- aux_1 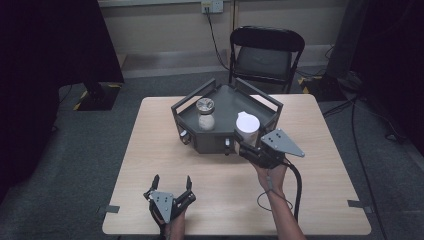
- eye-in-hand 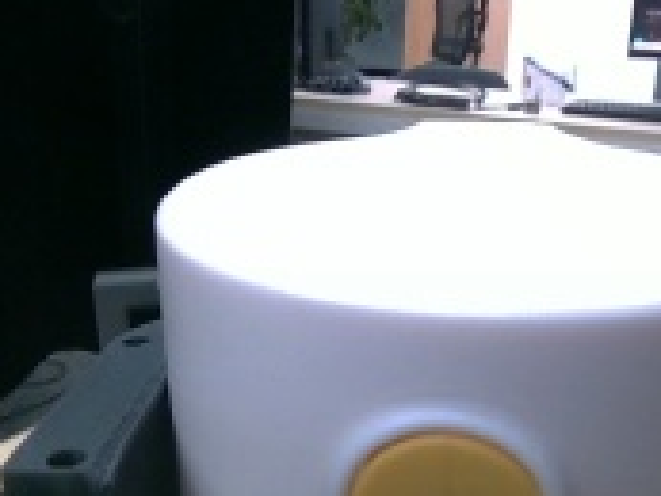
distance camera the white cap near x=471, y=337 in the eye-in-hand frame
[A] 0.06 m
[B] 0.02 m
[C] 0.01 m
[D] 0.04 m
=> [A] 0.06 m
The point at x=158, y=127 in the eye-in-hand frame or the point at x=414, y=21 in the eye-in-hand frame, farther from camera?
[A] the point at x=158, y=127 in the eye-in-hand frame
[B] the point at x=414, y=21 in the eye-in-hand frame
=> [B] the point at x=414, y=21 in the eye-in-hand frame
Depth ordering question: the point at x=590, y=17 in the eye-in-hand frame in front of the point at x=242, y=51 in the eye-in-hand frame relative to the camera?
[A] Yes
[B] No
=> [B] No
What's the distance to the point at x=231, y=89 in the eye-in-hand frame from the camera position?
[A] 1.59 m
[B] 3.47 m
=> [A] 1.59 m
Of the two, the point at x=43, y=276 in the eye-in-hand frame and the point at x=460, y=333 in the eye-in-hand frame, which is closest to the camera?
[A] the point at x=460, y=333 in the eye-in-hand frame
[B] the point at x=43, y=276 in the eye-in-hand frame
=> [A] the point at x=460, y=333 in the eye-in-hand frame
